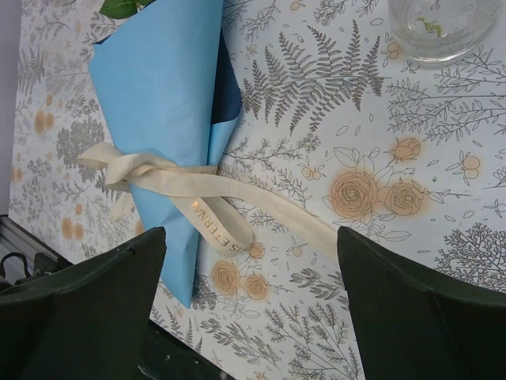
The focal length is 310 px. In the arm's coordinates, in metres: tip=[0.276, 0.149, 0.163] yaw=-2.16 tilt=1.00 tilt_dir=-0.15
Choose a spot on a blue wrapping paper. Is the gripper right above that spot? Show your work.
Blue wrapping paper: at (155, 71)
Going straight down, the gripper lands at: (346, 214)
Offset right in the picture: about -0.158 m
Offset up in the picture: about 0.134 m
Picture right, in the arm's axes = (cos(yaw), sin(yaw)) = (cos(-2.16), sin(-2.16)) = (-0.556, -0.831)
Picture up, in the arm's axes = (-sin(yaw), cos(yaw)) = (0.831, -0.556)
Move = offset right * picture right + offset up * picture up = -0.158 * (-0.556, -0.831) + 0.134 * (0.831, -0.556) = (0.199, 0.057) m
New position = tip + move = (0.276, 0.149) + (0.199, 0.057) = (0.475, 0.206) m
Distance to move = sqrt(0.199^2 + 0.057^2) = 0.207 m
Lined up (within 0.02 m)? 0.207 >= 0.02, so no
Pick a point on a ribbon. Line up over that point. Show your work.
Ribbon: at (195, 190)
Going straight down, the gripper lands at: (346, 214)
Offset right in the picture: about -0.143 m
Offset up in the picture: about 0.021 m
Picture right, in the arm's axes = (cos(yaw), sin(yaw)) = (cos(-2.16), sin(-2.16)) = (-0.556, -0.831)
Picture up, in the arm's axes = (-sin(yaw), cos(yaw)) = (0.831, -0.556)
Move = offset right * picture right + offset up * picture up = -0.143 * (-0.556, -0.831) + 0.021 * (0.831, -0.556) = (0.097, 0.107) m
New position = tip + move = (0.276, 0.149) + (0.097, 0.107) = (0.373, 0.256) m
Distance to move = sqrt(0.097^2 + 0.107^2) = 0.144 m
Lined up before moving (within 0.02 m)? 0.144 >= 0.02, so no
